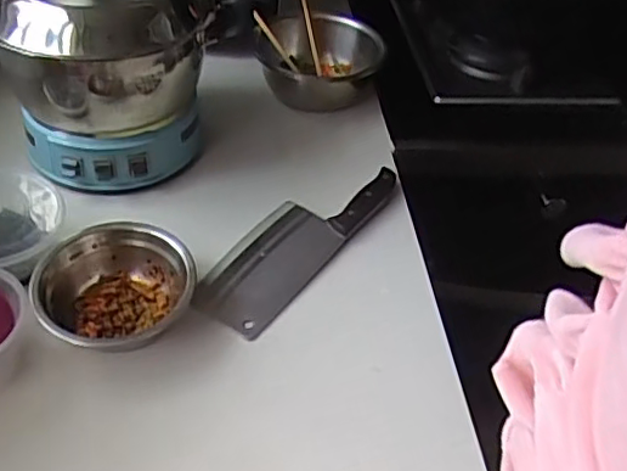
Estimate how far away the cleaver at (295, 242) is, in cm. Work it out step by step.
Opposite edges: (225, 325), (384, 166)
Physical span ≈ 25.1 cm
Span in pixels = √((384 − 225)² + (325 − 166)²) = 225 px
Focal length ≈ 690 px
Distance from the camera = focal length × physical span ÷ span in pixels = 690 × 25.1 ÷ 225 = 77.0 cm
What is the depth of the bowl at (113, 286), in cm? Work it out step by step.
Opposite edges: (29, 285), (196, 285)
Physical span ≈ 16.2 cm
Span in pixels = 196 − 29 = 167 px
Distance from the camera = focal length × physical span ÷ span in pixels = 690 × 16.2 ÷ 167 = 66.9 cm
